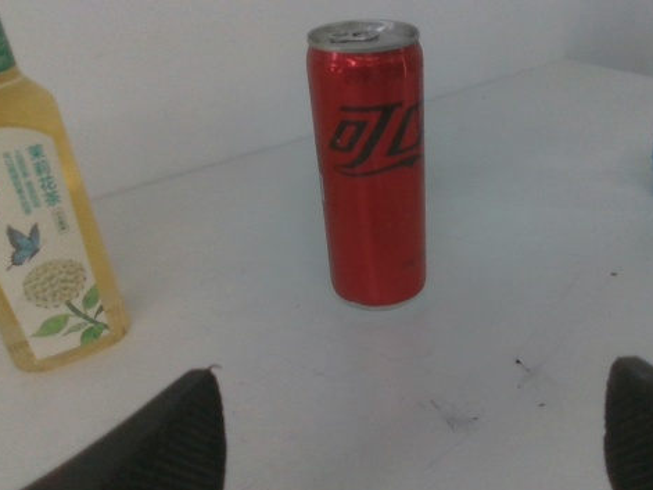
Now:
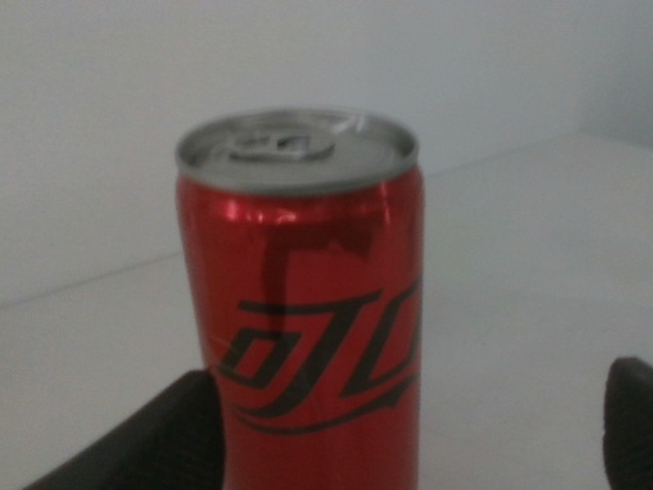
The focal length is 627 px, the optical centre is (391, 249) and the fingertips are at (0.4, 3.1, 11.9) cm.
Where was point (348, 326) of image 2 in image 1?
[388, 119]
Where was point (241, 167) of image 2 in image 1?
[337, 44]
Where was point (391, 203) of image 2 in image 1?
[406, 63]
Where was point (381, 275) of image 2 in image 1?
[403, 95]
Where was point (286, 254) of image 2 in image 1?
[359, 81]
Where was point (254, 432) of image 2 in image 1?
[345, 177]
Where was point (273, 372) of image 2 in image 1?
[355, 142]
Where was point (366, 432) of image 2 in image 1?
[398, 179]
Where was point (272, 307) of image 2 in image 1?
[354, 108]
